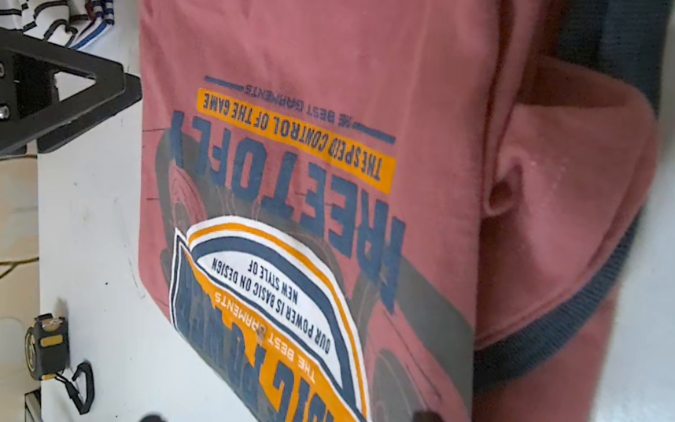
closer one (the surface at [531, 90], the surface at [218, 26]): the surface at [531, 90]
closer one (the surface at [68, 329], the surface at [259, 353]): the surface at [259, 353]
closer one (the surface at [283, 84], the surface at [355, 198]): the surface at [355, 198]
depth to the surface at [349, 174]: 7.1 in
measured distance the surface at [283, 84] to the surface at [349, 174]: 2.0 in
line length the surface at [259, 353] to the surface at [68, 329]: 17.7 in
